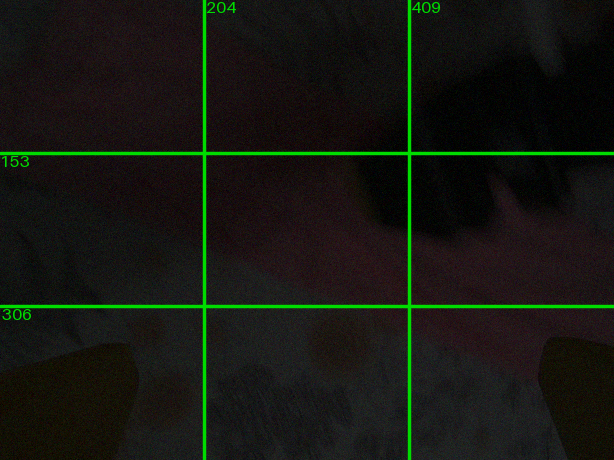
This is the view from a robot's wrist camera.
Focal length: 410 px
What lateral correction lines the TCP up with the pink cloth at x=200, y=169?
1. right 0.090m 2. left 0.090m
2. left 0.090m

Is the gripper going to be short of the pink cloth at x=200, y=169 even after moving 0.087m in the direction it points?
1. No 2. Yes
2. Yes

